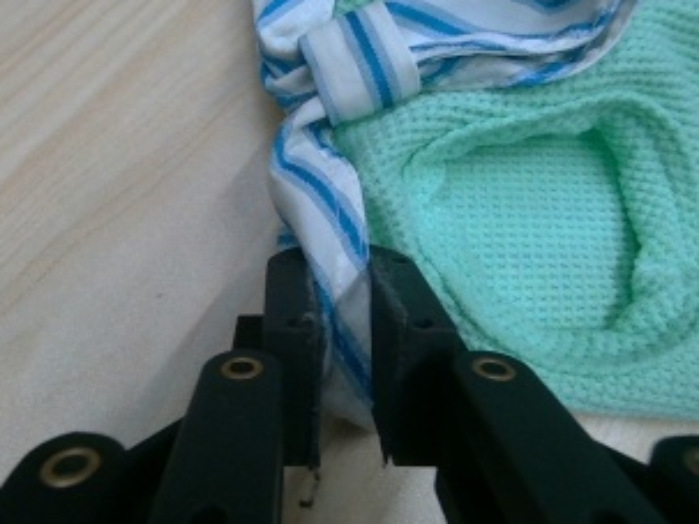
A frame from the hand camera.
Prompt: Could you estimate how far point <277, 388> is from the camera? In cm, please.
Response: ~6.5 cm.

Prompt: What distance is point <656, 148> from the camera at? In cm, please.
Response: ~12.7 cm.

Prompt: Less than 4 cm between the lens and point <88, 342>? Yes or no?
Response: No.

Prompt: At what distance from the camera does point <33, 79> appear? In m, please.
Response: ~0.123 m.

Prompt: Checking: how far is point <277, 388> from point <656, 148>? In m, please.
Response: ~0.111 m.

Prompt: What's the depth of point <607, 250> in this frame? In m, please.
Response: ~0.107 m.

